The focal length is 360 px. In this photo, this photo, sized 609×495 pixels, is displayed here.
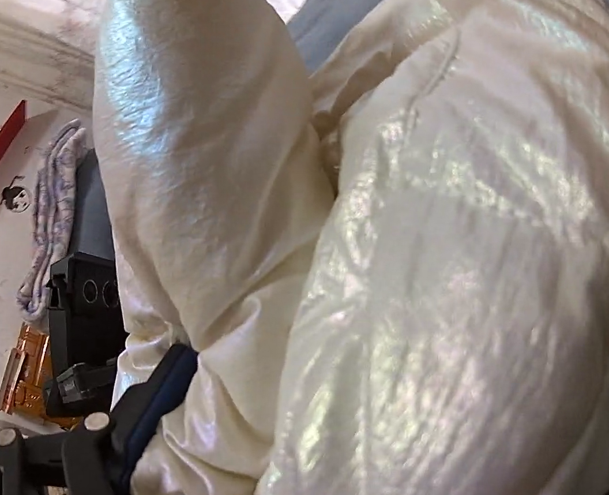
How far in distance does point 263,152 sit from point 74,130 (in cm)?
119.5

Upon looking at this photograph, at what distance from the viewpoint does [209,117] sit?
82 mm

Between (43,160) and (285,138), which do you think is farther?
(43,160)

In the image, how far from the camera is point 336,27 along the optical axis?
1.955ft

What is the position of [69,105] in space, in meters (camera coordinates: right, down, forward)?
(-1.274, -0.774, 1.503)

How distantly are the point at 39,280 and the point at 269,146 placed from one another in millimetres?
1082

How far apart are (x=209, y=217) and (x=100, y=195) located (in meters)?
1.08

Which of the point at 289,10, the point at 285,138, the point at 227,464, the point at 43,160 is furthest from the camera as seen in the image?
the point at 289,10

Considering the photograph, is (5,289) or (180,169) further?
(5,289)

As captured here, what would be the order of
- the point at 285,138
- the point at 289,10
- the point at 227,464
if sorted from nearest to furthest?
the point at 227,464 → the point at 285,138 → the point at 289,10

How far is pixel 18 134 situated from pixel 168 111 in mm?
2133

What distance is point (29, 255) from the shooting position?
4.352ft

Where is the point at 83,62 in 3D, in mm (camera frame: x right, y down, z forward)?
(-1068, -900, 1294)

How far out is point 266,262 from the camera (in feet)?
0.28

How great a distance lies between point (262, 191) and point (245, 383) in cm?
4.7

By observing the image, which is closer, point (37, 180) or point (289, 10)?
point (37, 180)

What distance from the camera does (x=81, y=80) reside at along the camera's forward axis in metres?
1.38

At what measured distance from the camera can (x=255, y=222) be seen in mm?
86

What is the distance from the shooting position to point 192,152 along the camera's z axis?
0.08m

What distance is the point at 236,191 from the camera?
86 mm

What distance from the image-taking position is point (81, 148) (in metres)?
0.96

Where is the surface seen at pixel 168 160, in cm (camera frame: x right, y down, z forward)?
(-3.4, -2.2, 8.2)

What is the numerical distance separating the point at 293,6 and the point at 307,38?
596 millimetres
